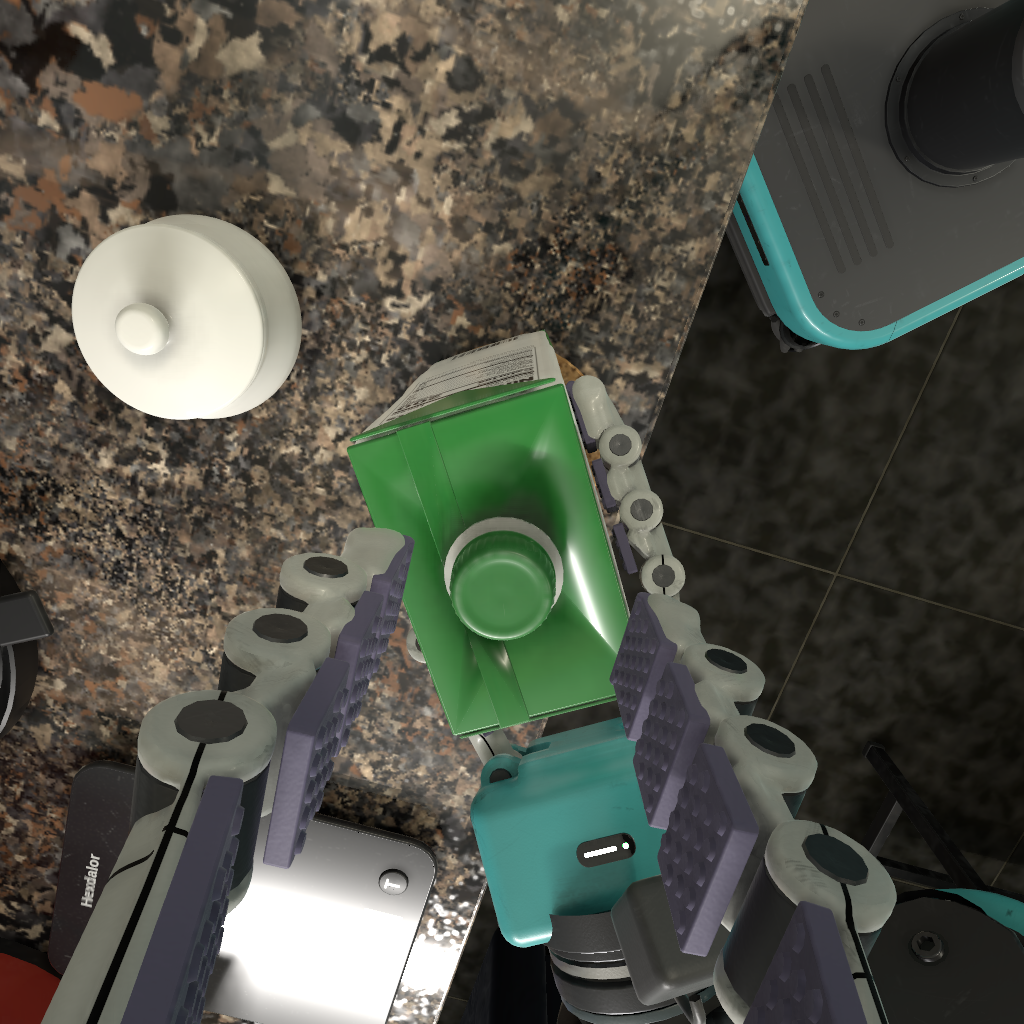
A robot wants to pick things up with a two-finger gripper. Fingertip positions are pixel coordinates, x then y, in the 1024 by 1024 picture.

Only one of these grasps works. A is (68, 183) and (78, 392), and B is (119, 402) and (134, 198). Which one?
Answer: B

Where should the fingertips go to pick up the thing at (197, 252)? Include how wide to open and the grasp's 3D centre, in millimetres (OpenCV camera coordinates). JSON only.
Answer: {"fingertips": [[154, 206], [190, 420]], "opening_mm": 90, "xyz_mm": [-147, -84, 329]}

